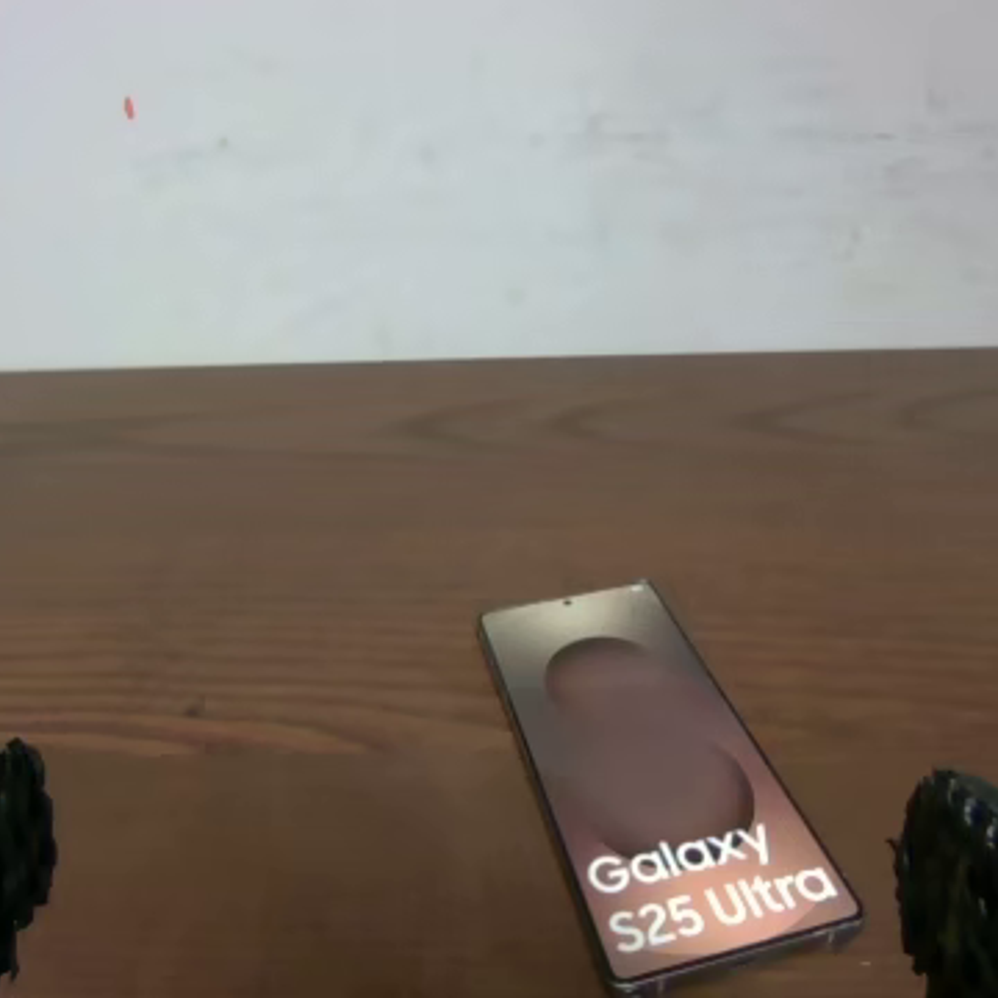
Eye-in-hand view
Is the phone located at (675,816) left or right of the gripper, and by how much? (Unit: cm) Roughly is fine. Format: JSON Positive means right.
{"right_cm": 6}
